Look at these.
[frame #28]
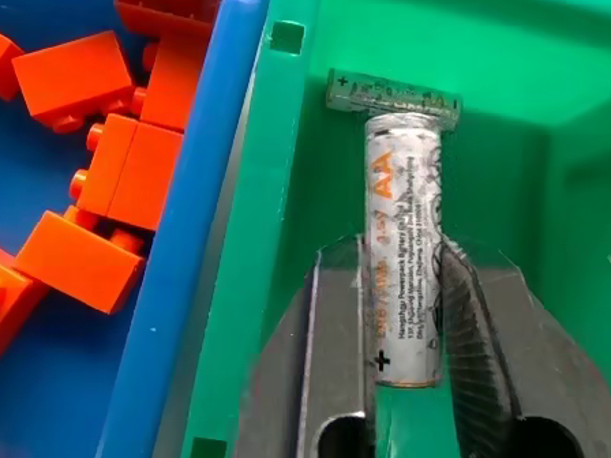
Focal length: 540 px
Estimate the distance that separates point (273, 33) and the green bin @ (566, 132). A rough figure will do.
roughly 12 centimeters
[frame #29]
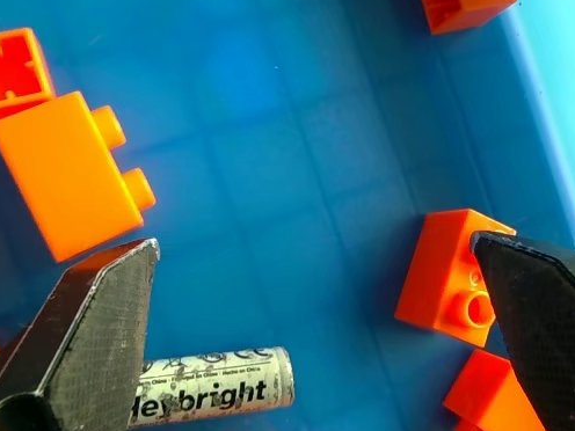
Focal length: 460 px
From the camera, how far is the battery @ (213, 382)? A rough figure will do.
roughly 11 centimeters
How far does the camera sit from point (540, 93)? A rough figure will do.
roughly 15 centimeters
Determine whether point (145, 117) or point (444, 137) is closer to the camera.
point (145, 117)
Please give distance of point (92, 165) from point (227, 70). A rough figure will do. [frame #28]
roughly 6 centimeters
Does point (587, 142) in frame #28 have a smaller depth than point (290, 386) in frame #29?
nope
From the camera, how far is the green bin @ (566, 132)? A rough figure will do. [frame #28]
roughly 18 centimeters
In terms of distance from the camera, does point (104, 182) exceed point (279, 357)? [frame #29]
nope
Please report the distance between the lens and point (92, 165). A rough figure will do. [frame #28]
roughly 16 centimeters
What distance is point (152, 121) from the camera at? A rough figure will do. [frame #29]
roughly 12 centimeters
